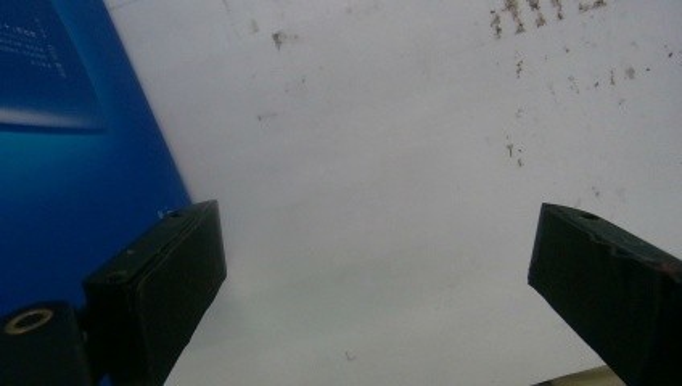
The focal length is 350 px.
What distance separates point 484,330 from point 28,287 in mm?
234

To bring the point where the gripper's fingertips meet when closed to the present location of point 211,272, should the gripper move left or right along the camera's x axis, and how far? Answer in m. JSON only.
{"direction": "left", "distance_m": 0.043}

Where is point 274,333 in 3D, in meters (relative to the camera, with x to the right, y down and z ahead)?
(-0.044, 0.092, 0.228)

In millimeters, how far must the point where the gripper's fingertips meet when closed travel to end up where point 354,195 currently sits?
95

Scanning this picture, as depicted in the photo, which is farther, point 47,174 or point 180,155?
point 180,155

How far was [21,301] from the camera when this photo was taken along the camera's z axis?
0.096 metres

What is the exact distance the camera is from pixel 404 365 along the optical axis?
234mm

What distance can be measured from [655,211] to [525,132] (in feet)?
0.324

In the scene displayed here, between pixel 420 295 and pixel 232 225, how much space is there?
0.412 feet

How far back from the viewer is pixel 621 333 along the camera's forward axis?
0.067m

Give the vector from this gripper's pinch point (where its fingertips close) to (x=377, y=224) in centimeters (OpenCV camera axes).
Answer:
(1.2, 1.1, 9.9)

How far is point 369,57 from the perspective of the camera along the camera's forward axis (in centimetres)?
19.1

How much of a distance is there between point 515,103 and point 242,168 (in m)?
0.161

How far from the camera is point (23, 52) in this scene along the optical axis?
117mm

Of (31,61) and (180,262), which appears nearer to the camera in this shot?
(180,262)

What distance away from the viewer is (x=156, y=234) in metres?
0.078

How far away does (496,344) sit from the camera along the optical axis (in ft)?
0.760

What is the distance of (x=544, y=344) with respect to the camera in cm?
23.2

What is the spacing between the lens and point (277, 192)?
0.679 ft

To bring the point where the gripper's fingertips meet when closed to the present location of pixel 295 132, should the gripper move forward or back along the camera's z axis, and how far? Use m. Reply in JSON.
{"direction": "forward", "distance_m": 0.086}

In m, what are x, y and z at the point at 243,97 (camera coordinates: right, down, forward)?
(-0.055, -0.054, 0.195)

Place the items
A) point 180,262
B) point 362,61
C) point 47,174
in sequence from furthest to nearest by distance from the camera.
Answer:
1. point 362,61
2. point 47,174
3. point 180,262

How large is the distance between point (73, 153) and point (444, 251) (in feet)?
0.630

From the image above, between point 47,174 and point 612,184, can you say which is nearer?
point 47,174

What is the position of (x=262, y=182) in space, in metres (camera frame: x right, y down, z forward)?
(-0.046, -0.007, 0.206)

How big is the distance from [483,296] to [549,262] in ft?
0.492

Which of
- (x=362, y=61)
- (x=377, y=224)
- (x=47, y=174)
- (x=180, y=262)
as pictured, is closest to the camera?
(x=180, y=262)
